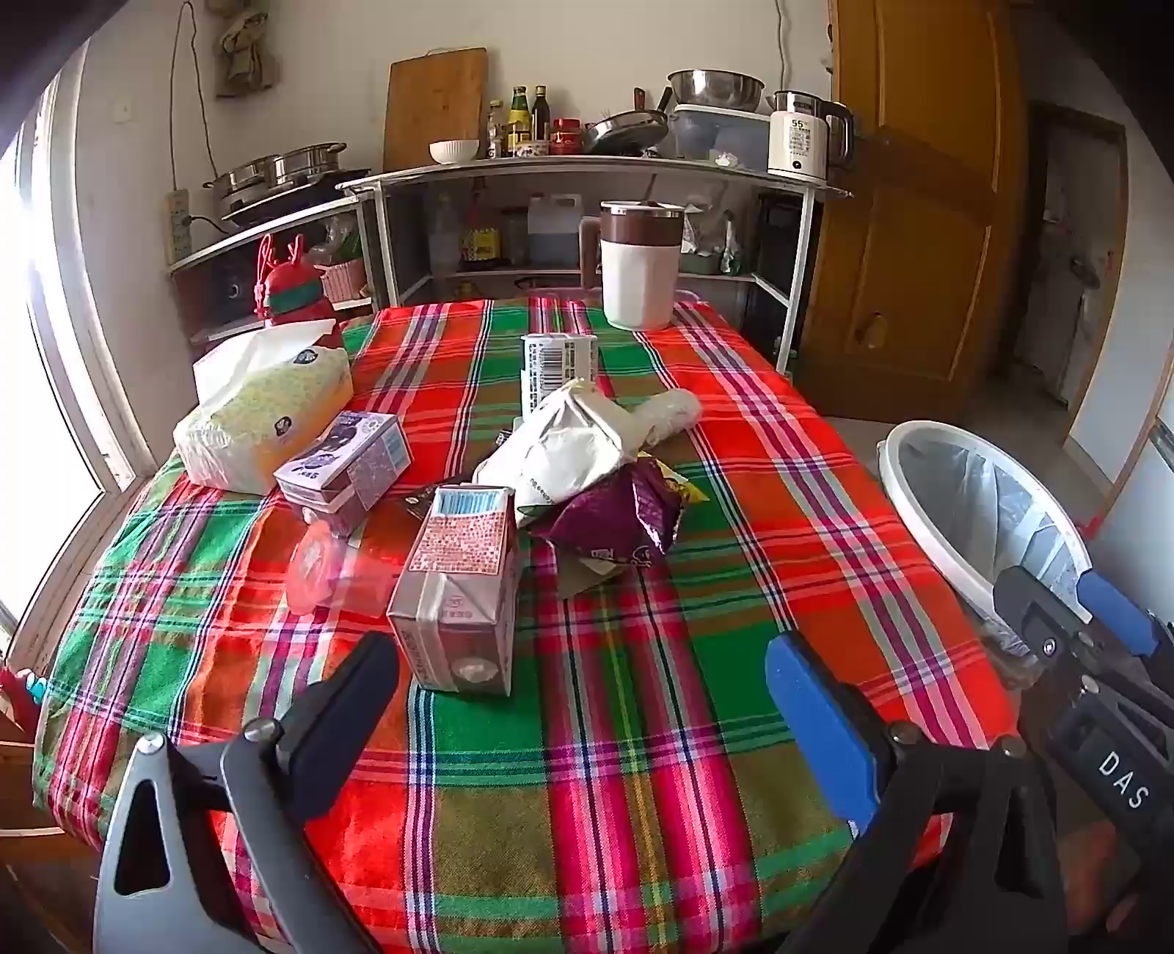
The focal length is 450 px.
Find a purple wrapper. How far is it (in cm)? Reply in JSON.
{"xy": [624, 514], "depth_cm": 18.0}
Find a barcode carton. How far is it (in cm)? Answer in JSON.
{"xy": [558, 368], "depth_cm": 24.9}
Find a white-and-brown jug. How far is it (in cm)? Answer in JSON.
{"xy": [639, 265], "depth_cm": 39.8}
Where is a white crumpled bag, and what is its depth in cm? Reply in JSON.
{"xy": [566, 445], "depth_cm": 17.8}
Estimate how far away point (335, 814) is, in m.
0.121
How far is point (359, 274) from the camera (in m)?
0.884
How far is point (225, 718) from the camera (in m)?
0.139
